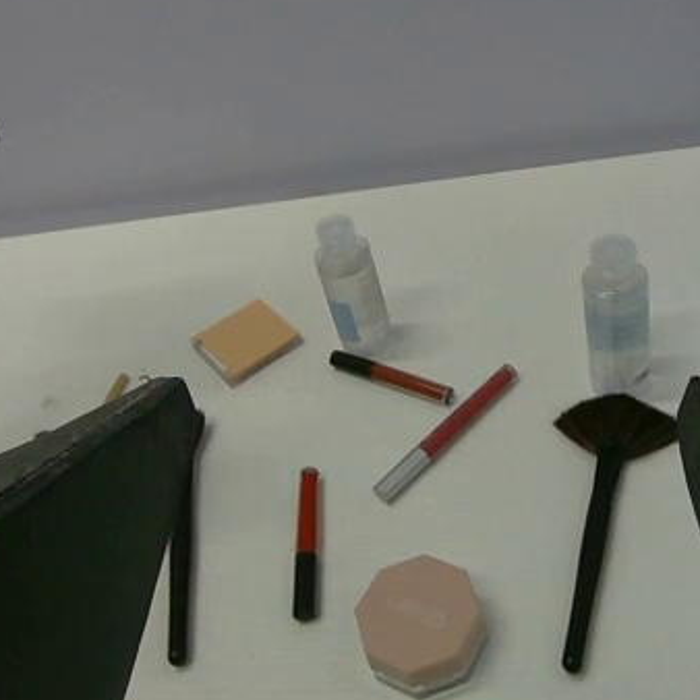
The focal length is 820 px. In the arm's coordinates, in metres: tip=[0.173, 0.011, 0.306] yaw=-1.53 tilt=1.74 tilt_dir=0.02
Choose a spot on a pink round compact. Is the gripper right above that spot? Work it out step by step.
Pink round compact: at (421, 614)
Spot straight below the gripper: below the picture
Gap right in the picture ≈ -0.057 m
Gap up in the picture ≈ 0.113 m
Picture right, in the arm's axes = (cos(yaw), sin(yaw)) = (cos(-1.53), sin(-1.53)) = (0.041, -0.999)
Picture up, in the arm's axes = (-sin(yaw), cos(yaw)) = (0.999, 0.041)
Move = gap right × picture right + gap up × picture up = -0.057 × (0.041, -0.999) + 0.113 × (0.999, 0.041) = (0.111, 0.062) m
Target = tip + move = (0.173, 0.011) + (0.111, 0.062) = (0.284, 0.073) m
Length of the move = √(0.111² + 0.062²) = 0.127 m
Lined up (within 0.02 m)? 0.127 ≥ 0.02, so no
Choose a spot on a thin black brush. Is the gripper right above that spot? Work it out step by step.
Thin black brush: at (614, 427)
Spot straight below the gripper: below the picture
Gap right in the picture ≈ 0.060 m
Gap up in the picture ≈ 0.242 m
Picture right, in the arm's axes = (cos(yaw), sin(yaw)) = (cos(-1.53), sin(-1.53)) = (0.041, -0.999)
Picture up, in the arm's axes = (-sin(yaw), cos(yaw)) = (0.999, 0.041)
Move = gap right × picture right + gap up × picture up = 0.060 × (0.041, -0.999) + 0.242 × (0.999, 0.041) = (0.244, -0.050) m
Target = tip + move = (0.173, 0.011) + (0.244, -0.050) = (0.417, -0.039) m
Length of the move = √(0.244² + (-0.050)²) = 0.249 m
Lined up (within 0.02 m)? 0.249 ≥ 0.02, so no
